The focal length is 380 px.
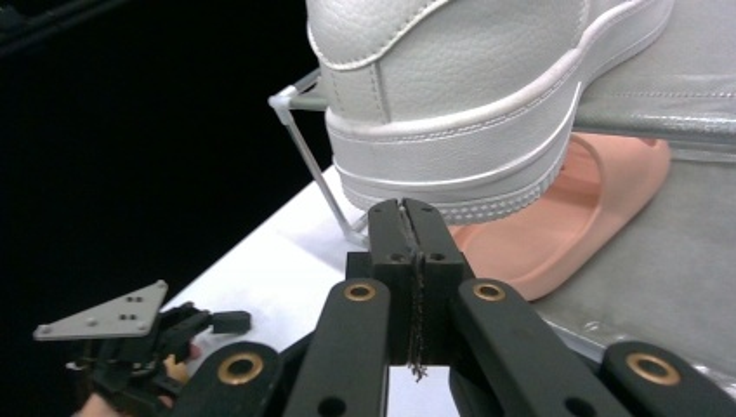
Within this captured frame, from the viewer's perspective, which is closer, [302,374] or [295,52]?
[302,374]

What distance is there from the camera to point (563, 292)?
12.10 inches

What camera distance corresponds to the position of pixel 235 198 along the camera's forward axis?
117.0 centimetres

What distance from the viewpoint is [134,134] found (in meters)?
0.971

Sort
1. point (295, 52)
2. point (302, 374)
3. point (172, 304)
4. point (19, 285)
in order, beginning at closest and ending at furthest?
point (302, 374), point (172, 304), point (19, 285), point (295, 52)

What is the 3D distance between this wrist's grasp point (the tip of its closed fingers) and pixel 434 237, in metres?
0.025

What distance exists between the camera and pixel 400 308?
0.081m

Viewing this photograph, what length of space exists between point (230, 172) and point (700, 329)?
110.9cm

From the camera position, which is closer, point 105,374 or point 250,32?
point 105,374

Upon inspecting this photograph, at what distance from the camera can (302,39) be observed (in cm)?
117.1

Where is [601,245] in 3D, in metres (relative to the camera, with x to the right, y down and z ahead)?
(0.197, 0.032, 0.315)

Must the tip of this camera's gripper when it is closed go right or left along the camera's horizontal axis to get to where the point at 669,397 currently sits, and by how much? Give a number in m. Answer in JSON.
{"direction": "right", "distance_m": 0.030}

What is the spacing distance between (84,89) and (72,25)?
5.41 inches

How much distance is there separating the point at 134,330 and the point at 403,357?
296 millimetres

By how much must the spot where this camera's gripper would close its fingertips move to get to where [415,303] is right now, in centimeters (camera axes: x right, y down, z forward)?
(0.2, 1.4, -3.2)

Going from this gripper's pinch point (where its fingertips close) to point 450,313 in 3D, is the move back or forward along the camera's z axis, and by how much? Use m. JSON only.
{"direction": "back", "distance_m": 0.036}

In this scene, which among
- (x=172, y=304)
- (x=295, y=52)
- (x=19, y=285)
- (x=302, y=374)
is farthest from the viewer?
(x=295, y=52)

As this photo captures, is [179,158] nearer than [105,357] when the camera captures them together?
No

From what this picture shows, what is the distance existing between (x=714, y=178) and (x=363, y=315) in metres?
0.416

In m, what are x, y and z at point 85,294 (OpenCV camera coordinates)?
(-0.742, 0.228, 0.988)

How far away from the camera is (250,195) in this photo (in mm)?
1196

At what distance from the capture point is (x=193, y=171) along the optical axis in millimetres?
1078

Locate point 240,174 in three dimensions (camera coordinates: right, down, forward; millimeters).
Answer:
(-389, -102, 1159)

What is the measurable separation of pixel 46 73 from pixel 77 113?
97mm

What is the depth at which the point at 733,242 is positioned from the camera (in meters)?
0.288

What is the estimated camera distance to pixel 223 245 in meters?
1.179

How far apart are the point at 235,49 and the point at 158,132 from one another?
31.4cm
